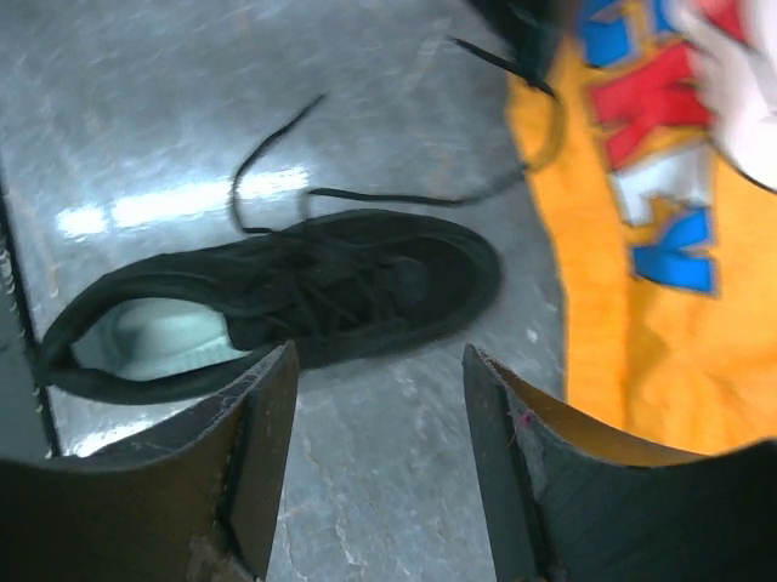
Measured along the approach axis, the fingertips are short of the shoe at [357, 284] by 9.8 centimeters.
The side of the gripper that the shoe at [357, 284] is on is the left.
